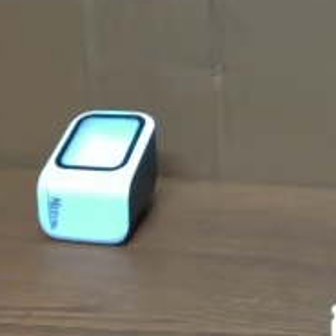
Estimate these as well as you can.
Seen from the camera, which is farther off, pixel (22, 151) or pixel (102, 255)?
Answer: pixel (22, 151)
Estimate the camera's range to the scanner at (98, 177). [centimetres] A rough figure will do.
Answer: 53 centimetres
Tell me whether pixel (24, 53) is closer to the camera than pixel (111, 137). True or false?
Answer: false
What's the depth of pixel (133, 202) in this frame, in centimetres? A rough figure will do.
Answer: 53 centimetres
